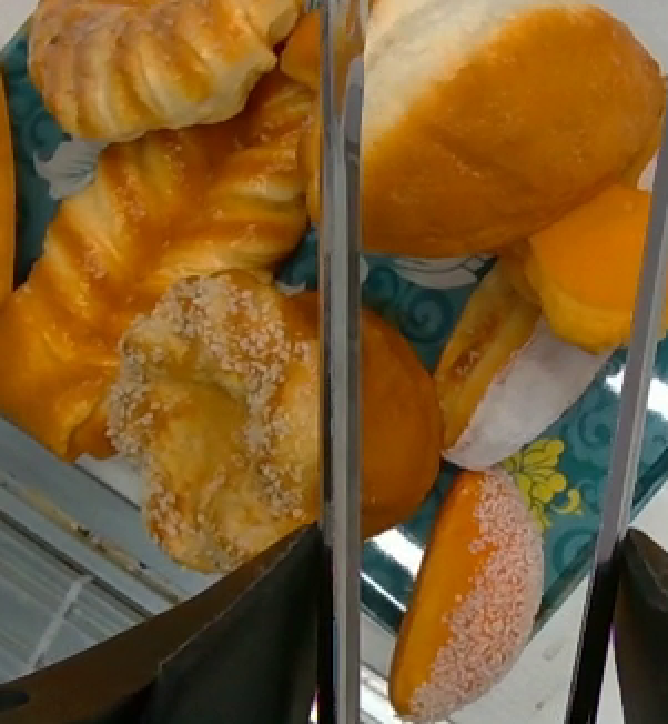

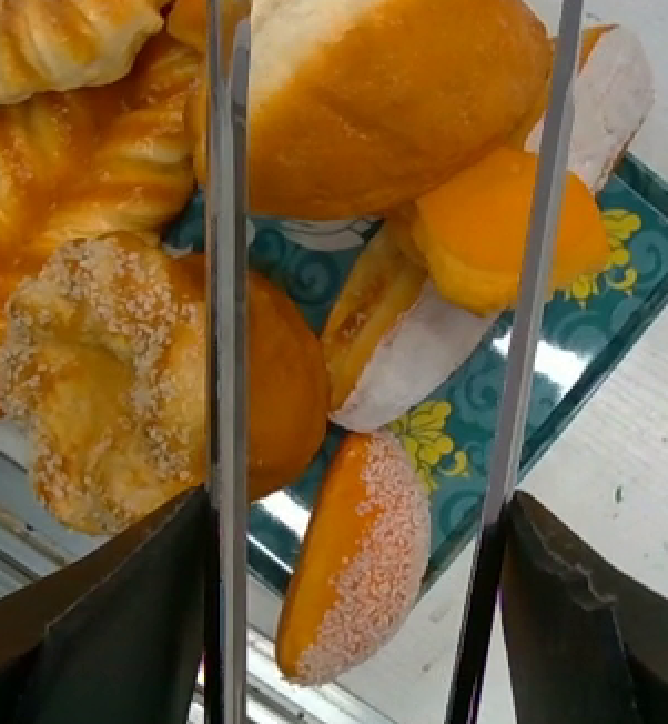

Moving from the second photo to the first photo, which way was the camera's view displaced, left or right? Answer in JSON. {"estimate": "left"}
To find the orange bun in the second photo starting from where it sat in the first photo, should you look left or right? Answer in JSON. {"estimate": "left"}
